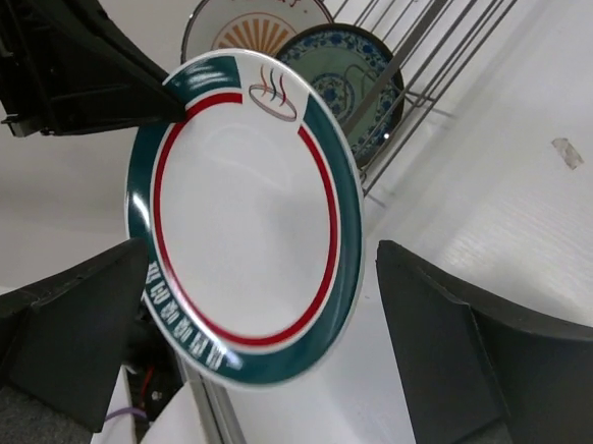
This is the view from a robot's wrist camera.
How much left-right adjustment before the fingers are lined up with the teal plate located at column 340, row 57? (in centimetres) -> Seen from the wrist camera, the teal plate located at column 340, row 57 is offset from the fingertips by 6.9 centimetres to the right.
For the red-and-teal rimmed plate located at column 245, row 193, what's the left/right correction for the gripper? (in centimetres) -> In the left-right direction, the red-and-teal rimmed plate located at column 245, row 193 is displaced from the claw by 1.1 centimetres to the left.
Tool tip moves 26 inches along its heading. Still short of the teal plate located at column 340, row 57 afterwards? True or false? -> False.
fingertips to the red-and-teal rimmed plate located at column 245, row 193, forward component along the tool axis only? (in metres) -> Measured along the approach axis, the fingertips are short of the red-and-teal rimmed plate located at column 245, row 193 by 0.059 metres.
